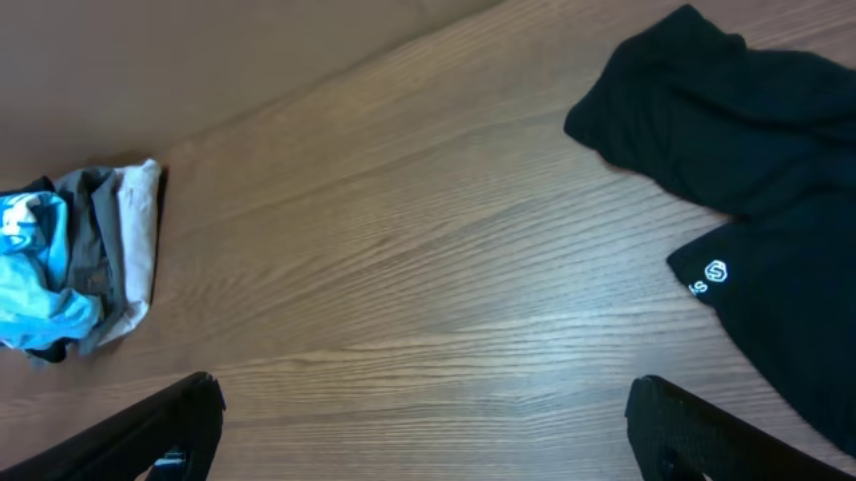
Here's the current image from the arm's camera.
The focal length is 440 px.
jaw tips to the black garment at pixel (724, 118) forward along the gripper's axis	312 millimetres.
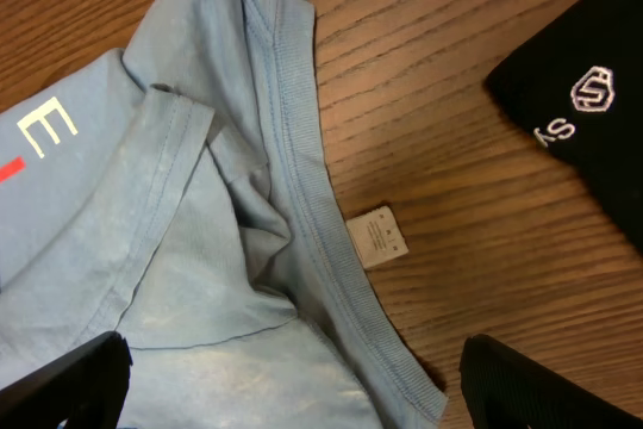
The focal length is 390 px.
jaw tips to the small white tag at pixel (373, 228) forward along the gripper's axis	104 millimetres.
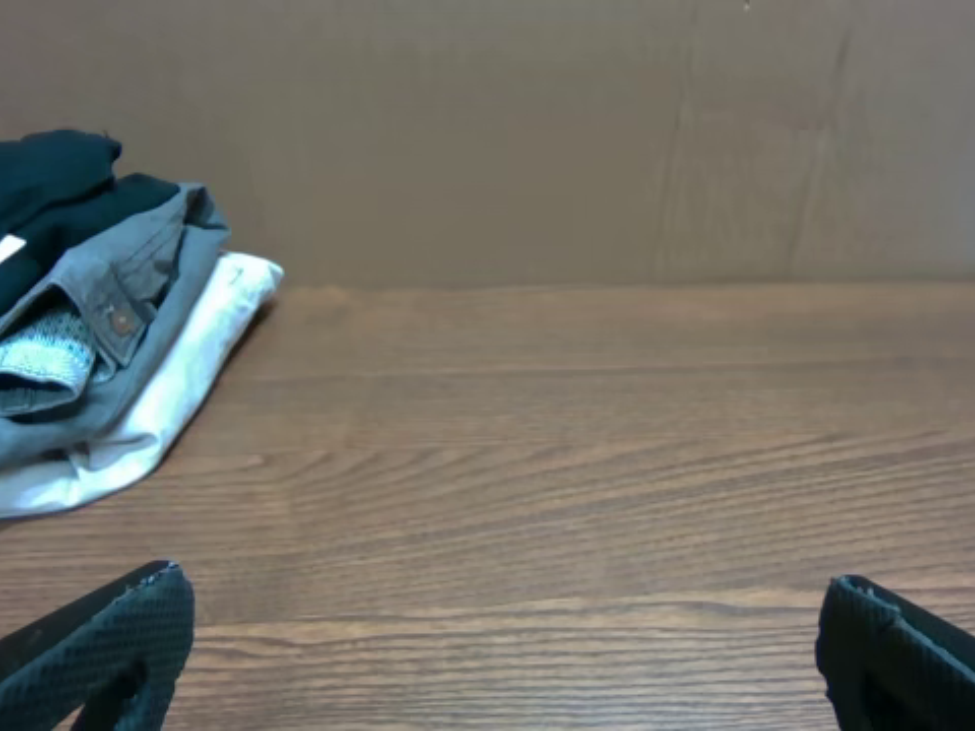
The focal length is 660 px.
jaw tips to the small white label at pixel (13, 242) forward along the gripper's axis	266 millimetres.
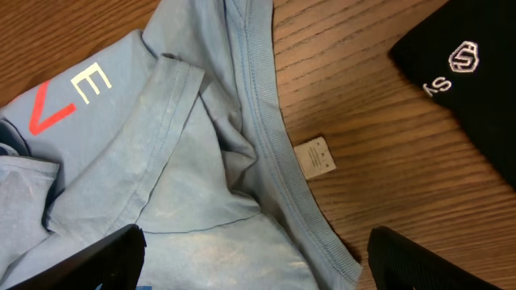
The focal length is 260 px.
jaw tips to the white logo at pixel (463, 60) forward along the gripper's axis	85 millimetres.
